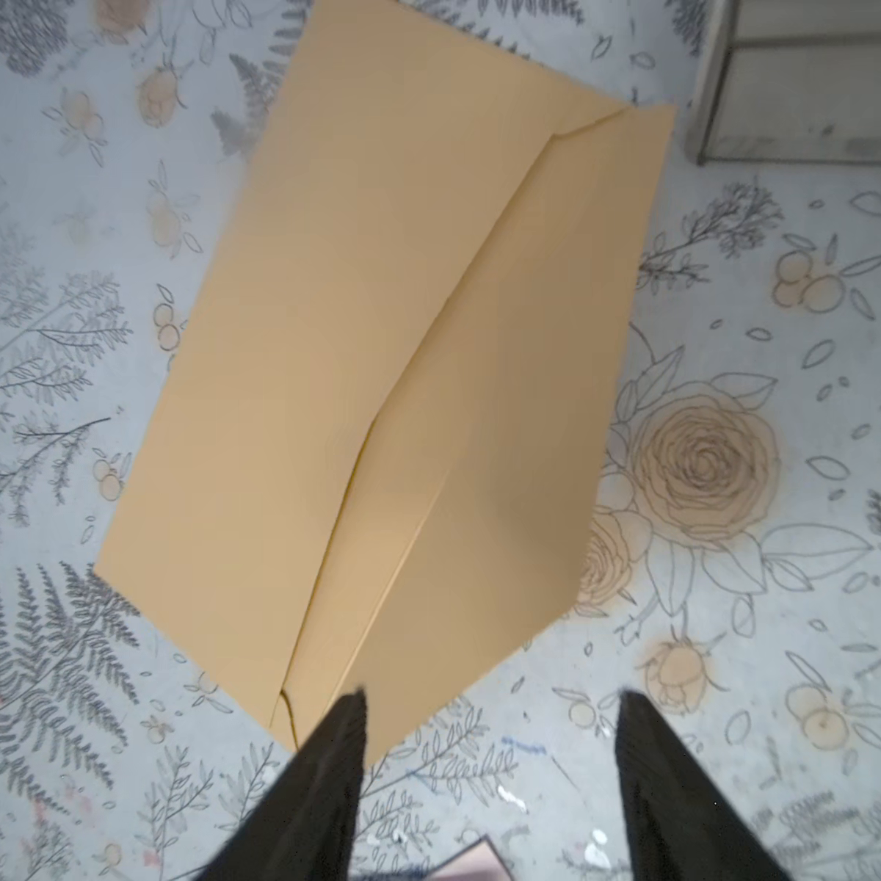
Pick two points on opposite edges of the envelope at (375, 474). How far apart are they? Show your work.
Real span ≈ 22.2 cm
Endpoints: (275, 735), (534, 64)
Span in pixels = √((534 - 275)² + (735 - 64)²) = 719 px
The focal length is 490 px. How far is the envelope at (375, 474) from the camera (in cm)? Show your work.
Depth = focal length × real span / span in pixels = 490 × 22.2 / 719 = 15.1 cm
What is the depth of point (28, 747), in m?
0.209
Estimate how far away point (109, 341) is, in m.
0.189
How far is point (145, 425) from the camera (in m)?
0.186
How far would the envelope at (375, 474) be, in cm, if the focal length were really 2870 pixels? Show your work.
Depth = focal length × real span / span in pixels = 2870 × 22.2 / 719 = 88.6 cm
